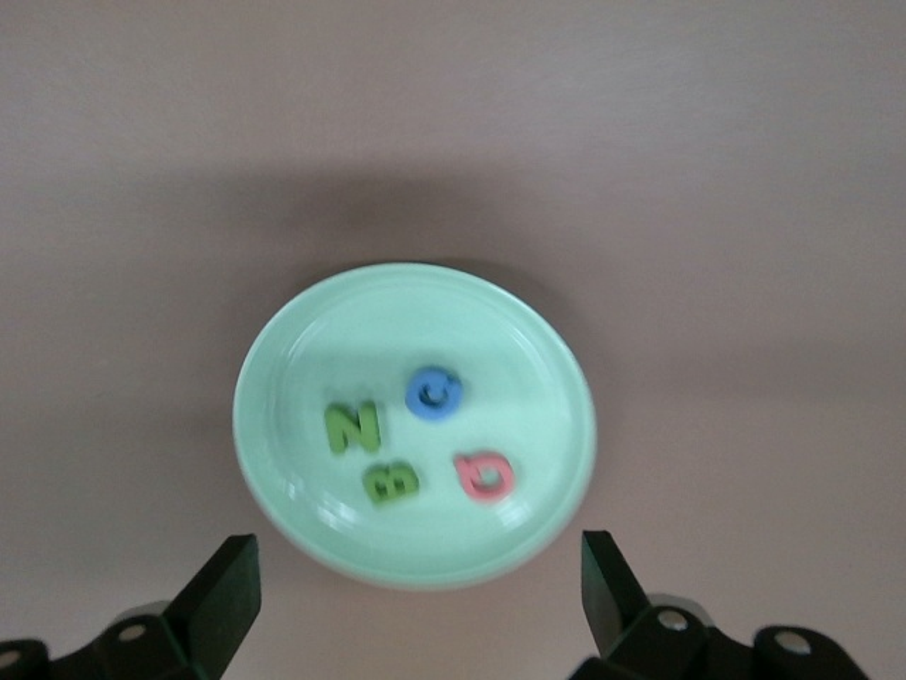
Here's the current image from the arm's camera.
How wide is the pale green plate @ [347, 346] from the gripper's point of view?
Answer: ~19.7 cm
